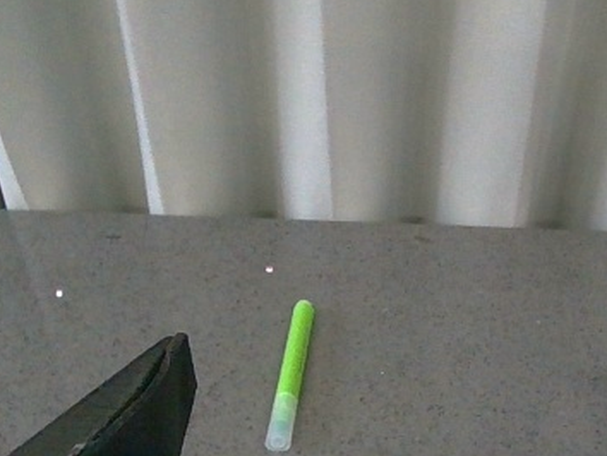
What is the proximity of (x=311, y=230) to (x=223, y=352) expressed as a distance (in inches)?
6.80

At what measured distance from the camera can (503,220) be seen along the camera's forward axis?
2.087ft

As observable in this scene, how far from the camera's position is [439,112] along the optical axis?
1.999ft

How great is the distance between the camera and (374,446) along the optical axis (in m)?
0.433

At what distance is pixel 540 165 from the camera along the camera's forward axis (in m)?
0.621

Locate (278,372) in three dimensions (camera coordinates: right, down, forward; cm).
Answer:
(-1.6, 10.2, 49.2)

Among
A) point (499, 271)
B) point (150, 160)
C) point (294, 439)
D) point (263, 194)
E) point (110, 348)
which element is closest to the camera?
point (294, 439)

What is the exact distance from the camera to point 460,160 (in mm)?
616

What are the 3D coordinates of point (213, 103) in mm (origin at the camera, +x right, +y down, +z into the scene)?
(-79, -111, 629)

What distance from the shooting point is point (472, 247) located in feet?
2.021

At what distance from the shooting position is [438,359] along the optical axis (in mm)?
495

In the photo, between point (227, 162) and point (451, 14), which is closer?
point (451, 14)

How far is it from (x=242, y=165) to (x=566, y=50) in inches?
12.52

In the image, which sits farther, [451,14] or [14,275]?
[14,275]

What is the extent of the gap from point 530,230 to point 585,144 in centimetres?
9.7

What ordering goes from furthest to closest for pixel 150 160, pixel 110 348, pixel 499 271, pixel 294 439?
pixel 150 160 → pixel 499 271 → pixel 110 348 → pixel 294 439

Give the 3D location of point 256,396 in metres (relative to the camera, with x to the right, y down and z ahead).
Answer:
(-0.031, 0.115, 0.475)

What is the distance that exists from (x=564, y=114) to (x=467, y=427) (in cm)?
31.7

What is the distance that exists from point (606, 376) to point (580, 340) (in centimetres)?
4.0

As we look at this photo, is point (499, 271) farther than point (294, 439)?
Yes

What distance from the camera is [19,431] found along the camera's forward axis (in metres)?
0.464

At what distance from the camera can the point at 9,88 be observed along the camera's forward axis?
2.048ft

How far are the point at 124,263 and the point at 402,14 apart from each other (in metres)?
0.317
